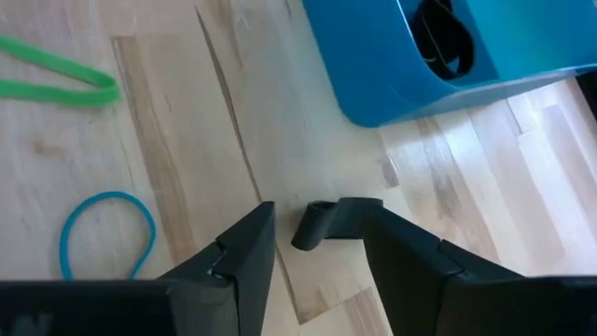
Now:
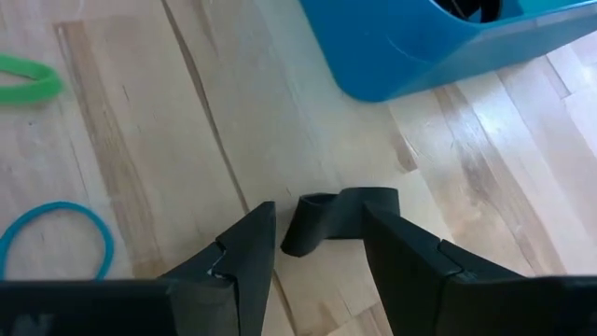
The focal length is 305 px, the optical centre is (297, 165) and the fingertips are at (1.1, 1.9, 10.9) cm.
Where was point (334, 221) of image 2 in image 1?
[333, 224]
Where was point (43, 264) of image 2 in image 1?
[98, 243]
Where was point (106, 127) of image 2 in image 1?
[151, 130]
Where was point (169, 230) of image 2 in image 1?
[200, 221]
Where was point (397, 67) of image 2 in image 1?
[391, 105]
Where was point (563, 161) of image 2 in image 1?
[512, 188]
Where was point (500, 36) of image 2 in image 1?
[472, 93]
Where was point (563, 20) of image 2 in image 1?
[521, 82]
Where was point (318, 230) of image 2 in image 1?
[320, 230]
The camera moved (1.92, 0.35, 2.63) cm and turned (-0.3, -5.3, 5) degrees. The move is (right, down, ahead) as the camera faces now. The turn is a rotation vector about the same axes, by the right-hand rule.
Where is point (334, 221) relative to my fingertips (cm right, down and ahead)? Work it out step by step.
Match in image 1: (333, 224)
Lens distortion: small
With the camera's turn undone = (333, 224) rotated by (0.3, 5.3, -5) degrees = (367, 219)
Disparity in x = 367 - 334 = 33 px
Pixels from centre = 367 - 297 = 70 px
Depth = (focal length * move right - pixels from centre * move ahead) / disparity = (305 * 1.92 - 70 * 2.63) / 33 = (585.6 - 184.1) / 33 = 401.5 / 33 = 12.2 cm
Right of the camera = (x - centre x) * depth / focal length = (334 - 297) * 12.2 / 305 = 1.5 cm
Down from the camera = (y - centre y) * depth / focal length = (221 - 165) * 12.2 / 305 = 2.2 cm
From the fingertips = (right, down, depth) - fingertips = (1.5, 2.2, 12.2) - (1.1, 1.9, 10.9) = (0.4, 0.3, 1.3) cm
Would closing now pinch that exact spot? maybe
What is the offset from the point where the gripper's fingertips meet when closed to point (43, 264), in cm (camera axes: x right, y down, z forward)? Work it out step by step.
Match in image 1: (98, 243)
Lens distortion: small
With the camera's turn undone = (98, 243) rotated by (0.3, 5.3, -5) degrees = (143, 252)
Disparity in x = 143 - 43 = 100 px
Pixels from centre = 143 - 297 = -154 px
Depth = (focal length * move right - pixels from centre * move ahead) / disparity = (305 * 1.92 - (-154) * 2.63) / 100 = (585.6 - (-405.02)) / 100 = 990.62 / 100 = 9.9 cm
Right of the camera ≈ -8.4 cm
Down from the camera ≈ 3.3 cm
From the fingertips = (right, down, depth) - fingertips = (-8.4, 3.3, 9.9) - (1.1, 1.9, 10.9) = (-9.5, 1.4, -1.0) cm
Would closing now pinch that exact spot? no
